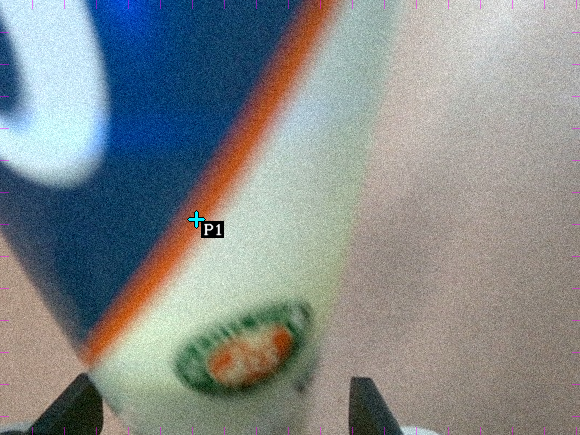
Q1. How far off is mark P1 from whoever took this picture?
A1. 0.06 m.

